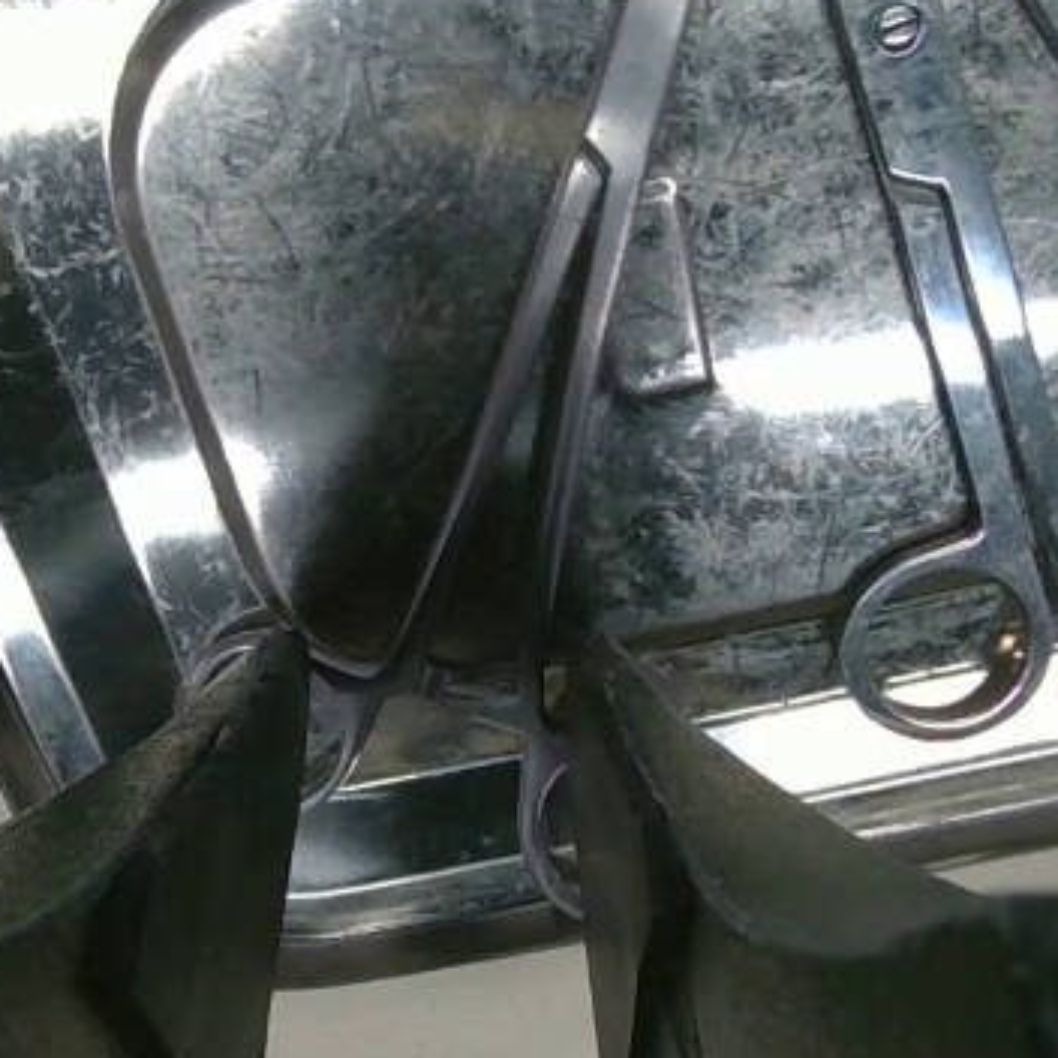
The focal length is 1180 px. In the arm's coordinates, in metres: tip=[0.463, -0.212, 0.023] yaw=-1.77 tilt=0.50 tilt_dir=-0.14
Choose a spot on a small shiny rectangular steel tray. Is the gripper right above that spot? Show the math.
Small shiny rectangular steel tray: pixel (52, 22)
Going straight down, the gripper lands at: (439, 641)
Gap right in the image: about -0.042 m
Gap up in the image: about 0.073 m
Image right, in the arm's axes = (cos(yaw), sin(yaw)) = (cos(-1.77), sin(-1.77)) = (-0.198, -0.980)
Image up, in the arm's axes = (-sin(yaw), cos(yaw)) = (0.980, -0.198)
Move = gap right * image right + gap up * image up = -0.042 * (-0.198, -0.980) + 0.073 * (0.980, -0.198) = (0.080, 0.027) m
New position = tip + move = (0.463, -0.212) + (0.080, 0.027) = (0.543, -0.185) m
Distance to move = sqrt(0.080^2 + 0.027^2) = 0.084 m
Lined up (within 0.02 m)? 0.084 >= 0.02, so no
